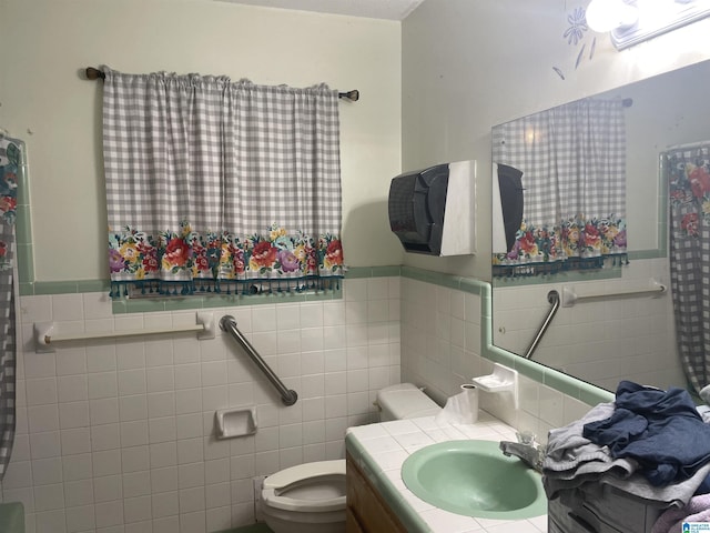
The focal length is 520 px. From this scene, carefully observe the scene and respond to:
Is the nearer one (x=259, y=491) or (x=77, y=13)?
(x=77, y=13)

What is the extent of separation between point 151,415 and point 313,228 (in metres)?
1.06

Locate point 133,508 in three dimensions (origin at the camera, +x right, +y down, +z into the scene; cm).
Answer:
(-94, 102, 219)

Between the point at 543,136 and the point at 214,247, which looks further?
the point at 214,247

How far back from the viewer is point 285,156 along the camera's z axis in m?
2.26

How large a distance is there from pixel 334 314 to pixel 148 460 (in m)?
1.01

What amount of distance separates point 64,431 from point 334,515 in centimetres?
113

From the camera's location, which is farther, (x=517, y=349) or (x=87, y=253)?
(x=87, y=253)

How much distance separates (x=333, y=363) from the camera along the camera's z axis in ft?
7.99

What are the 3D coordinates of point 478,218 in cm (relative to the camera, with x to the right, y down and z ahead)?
(45, -17, 187)

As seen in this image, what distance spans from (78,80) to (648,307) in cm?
210

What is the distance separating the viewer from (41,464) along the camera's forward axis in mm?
2057

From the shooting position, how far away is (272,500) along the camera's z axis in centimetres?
196

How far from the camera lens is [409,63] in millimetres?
2352

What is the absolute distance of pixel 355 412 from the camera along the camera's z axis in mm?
2498

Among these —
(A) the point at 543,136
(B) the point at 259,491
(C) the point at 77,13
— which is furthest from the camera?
(B) the point at 259,491

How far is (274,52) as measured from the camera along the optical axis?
2.25 meters

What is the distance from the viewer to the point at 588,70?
4.39 feet

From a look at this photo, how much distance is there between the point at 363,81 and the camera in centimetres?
239

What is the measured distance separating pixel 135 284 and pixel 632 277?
1794mm

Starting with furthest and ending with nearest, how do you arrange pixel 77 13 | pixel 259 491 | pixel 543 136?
pixel 259 491
pixel 77 13
pixel 543 136

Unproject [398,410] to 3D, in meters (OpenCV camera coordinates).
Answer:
(0.17, 0.57, 2.05)

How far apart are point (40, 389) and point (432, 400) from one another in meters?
1.57
